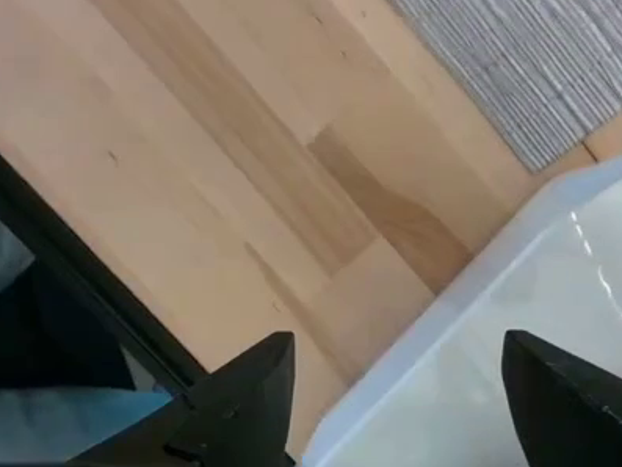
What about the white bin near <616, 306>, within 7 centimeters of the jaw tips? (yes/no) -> no
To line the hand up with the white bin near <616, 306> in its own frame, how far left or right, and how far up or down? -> right 9.3 centimeters, down 3.0 centimeters
